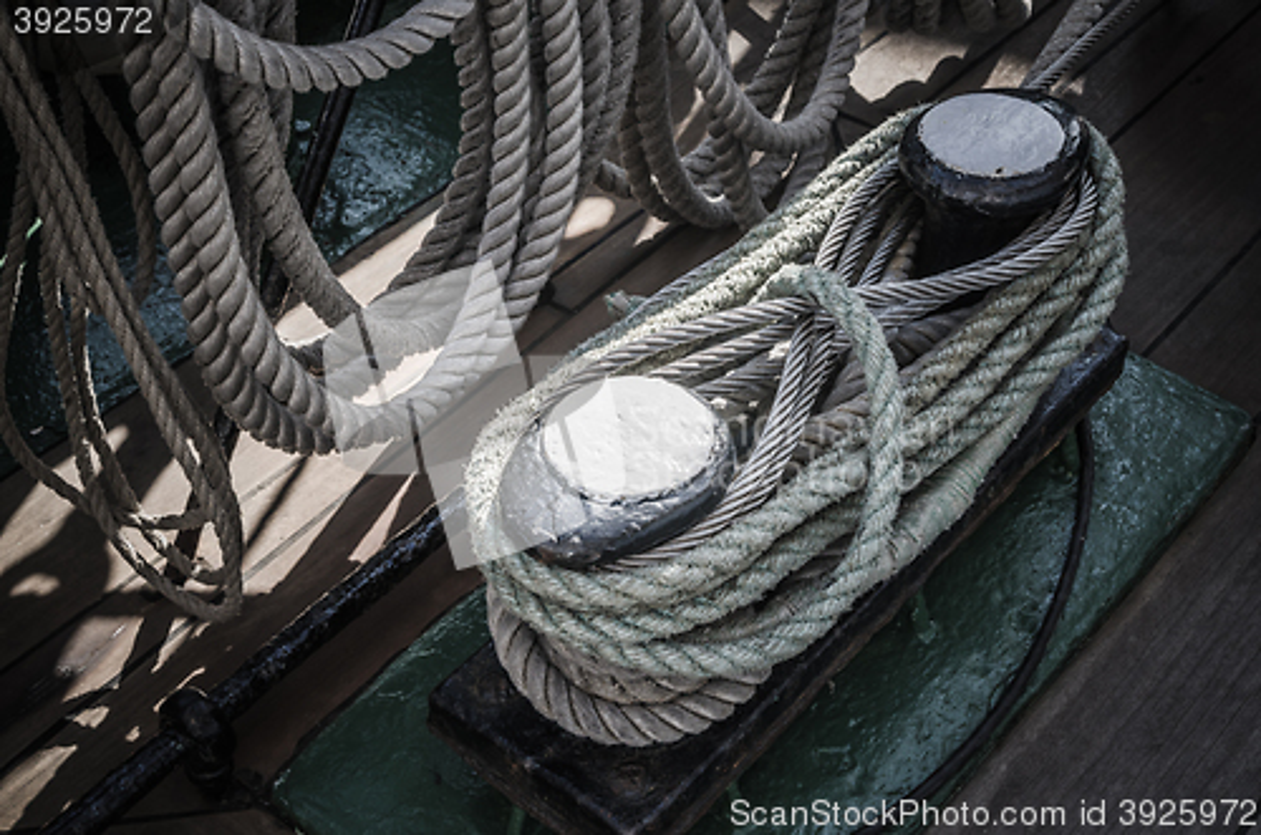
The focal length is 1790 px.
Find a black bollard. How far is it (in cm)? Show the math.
Pixel: (987, 170)
Opposite edges: (916, 261), (1065, 104)
Apparent size = √((1065 - 916)² + (261 - 104)²) = 216 px
Real size ≈ 22.1 cm
Distance = focal length × real size / apparent size = 1790 × 22.1 / 216 = 183.1 cm
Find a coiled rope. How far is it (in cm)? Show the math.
Pixel: (800, 457)
Opposite edges: (528, 694), (1108, 150)
Apparent size = √((1108 - 528)² + (694 - 150)²) = 795 px
Real size ≈ 76.2 cm
Distance = focal length × real size / apparent size = 1790 × 76.2 / 795 = 171.6 cm
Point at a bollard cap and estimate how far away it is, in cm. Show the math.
Pixel: (614, 470)
Opposite edges: (500, 520), (725, 425)
Apparent size = √((725 - 500)² + (520 - 425)²) = 244 px
Real size ≈ 21.9 cm
Distance = focal length × real size / apparent size = 1790 × 21.9 / 244 = 160.7 cm
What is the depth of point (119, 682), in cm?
212.4
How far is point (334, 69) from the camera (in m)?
1.78
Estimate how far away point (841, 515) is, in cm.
170.6
